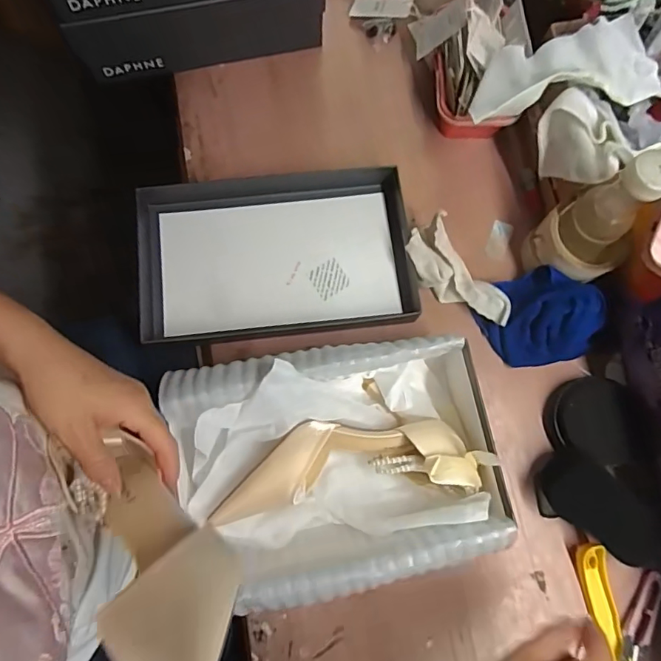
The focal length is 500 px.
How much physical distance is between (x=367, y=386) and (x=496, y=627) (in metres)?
0.275

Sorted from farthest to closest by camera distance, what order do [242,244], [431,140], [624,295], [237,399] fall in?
[431,140]
[242,244]
[624,295]
[237,399]

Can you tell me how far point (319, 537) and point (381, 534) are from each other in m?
0.065

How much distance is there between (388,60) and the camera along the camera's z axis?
67.4cm

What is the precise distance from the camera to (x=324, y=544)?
0.475m

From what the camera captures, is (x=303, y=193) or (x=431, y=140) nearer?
(x=303, y=193)

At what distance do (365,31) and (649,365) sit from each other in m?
0.542

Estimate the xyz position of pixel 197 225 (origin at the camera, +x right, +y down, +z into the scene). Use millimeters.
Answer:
(-160, -126, 603)

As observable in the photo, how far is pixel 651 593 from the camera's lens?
1.665 ft

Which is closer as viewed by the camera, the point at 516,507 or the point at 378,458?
the point at 378,458

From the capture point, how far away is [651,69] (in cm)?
50.2

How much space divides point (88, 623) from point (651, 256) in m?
0.572

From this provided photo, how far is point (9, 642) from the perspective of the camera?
250 mm

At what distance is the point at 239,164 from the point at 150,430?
1.219ft

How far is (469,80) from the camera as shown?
56.2 cm

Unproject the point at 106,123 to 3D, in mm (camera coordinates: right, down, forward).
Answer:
(-661, -613, 1479)

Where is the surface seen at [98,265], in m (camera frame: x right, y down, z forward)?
(-0.580, -0.162, 1.252)

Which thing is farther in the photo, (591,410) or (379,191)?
(379,191)

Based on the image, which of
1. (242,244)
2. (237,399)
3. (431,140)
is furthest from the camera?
(431,140)

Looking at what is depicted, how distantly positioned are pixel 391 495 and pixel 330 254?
279mm

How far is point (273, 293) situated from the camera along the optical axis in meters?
0.580

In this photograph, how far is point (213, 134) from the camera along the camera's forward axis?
627 mm

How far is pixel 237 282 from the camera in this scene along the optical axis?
58.3 cm
